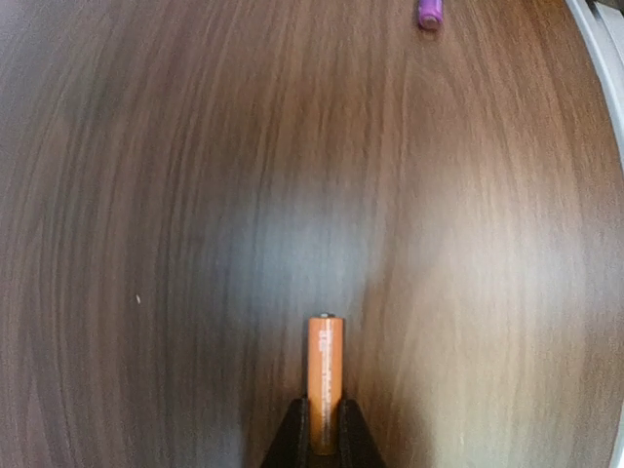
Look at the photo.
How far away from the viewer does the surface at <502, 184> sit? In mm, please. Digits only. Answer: 102
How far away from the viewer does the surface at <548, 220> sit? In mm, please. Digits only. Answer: 98
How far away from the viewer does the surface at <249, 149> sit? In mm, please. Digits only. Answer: 116
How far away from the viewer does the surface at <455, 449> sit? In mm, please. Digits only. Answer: 90
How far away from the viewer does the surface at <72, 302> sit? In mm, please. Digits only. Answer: 116
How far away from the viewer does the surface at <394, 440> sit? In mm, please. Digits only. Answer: 94
